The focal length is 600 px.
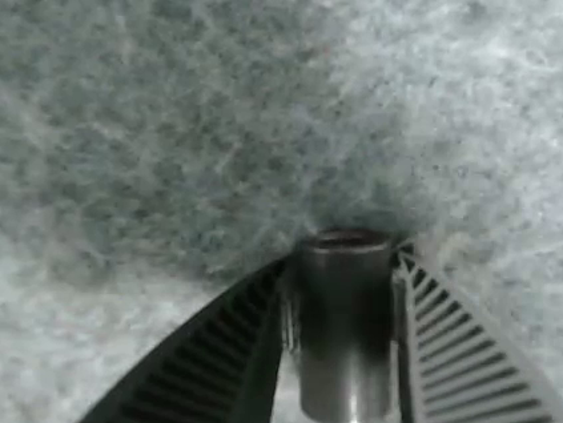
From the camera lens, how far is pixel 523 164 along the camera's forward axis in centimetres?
11.8

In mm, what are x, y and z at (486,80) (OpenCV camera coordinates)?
(41, -26, 115)

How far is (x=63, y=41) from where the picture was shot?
11.4cm

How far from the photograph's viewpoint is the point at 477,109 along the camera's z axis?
116mm

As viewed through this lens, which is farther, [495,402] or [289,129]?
[289,129]

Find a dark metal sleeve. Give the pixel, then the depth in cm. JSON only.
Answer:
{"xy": [341, 326], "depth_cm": 10.9}

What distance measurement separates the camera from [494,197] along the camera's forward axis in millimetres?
118

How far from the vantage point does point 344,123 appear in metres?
0.12

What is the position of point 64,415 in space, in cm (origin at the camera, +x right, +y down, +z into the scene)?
(-4.2, 4.0, 12.3)

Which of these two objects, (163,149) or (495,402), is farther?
(163,149)

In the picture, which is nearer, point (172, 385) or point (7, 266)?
point (172, 385)

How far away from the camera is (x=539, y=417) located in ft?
0.26

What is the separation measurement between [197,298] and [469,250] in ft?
0.18

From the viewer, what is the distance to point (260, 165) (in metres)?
0.12

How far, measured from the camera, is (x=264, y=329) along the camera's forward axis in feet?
0.35

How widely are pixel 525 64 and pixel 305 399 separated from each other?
0.08m
